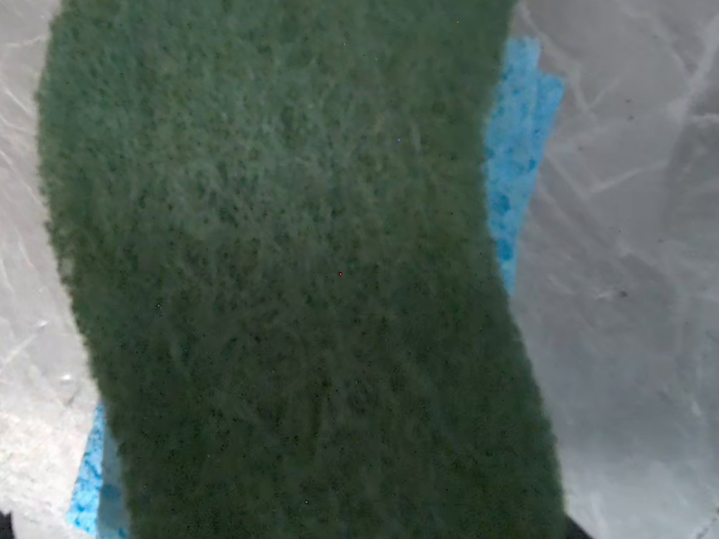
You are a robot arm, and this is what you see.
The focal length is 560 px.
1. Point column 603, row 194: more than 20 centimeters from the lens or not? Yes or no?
no
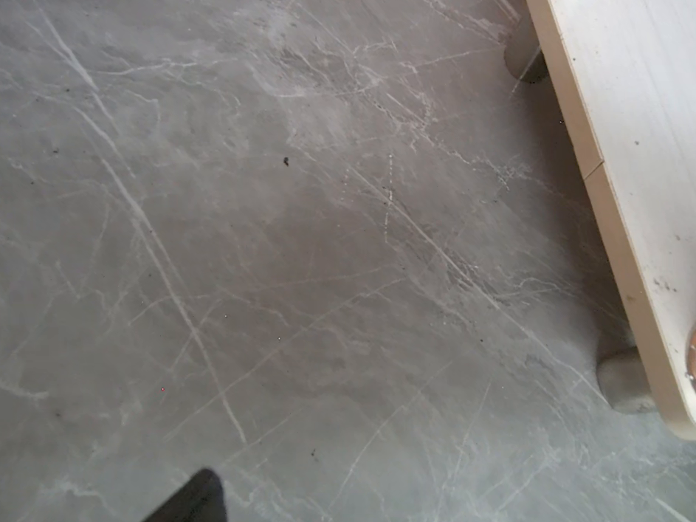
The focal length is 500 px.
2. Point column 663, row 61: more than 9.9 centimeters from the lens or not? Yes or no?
yes
